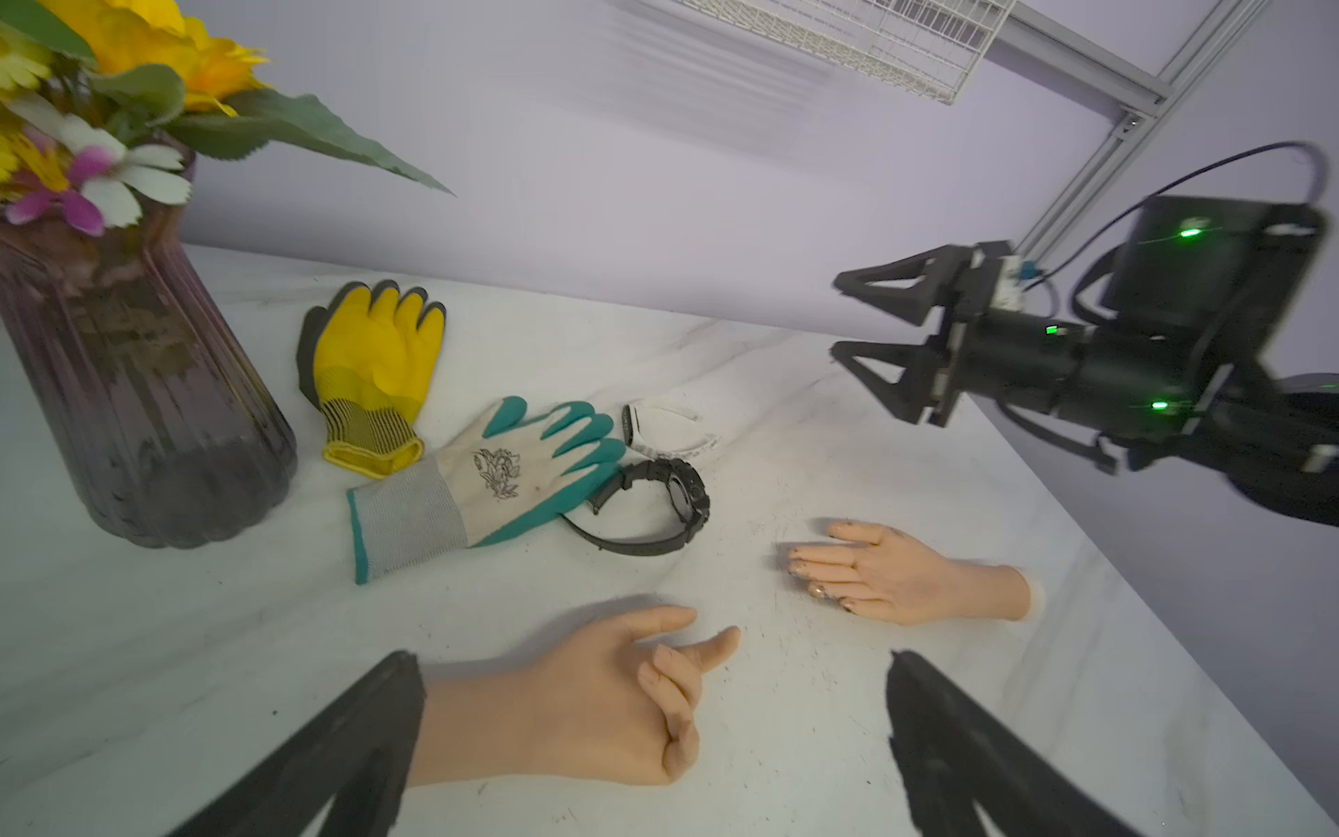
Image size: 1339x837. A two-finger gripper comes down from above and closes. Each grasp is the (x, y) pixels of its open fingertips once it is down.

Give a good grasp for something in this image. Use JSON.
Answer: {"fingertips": [[561, 797], [571, 626]]}

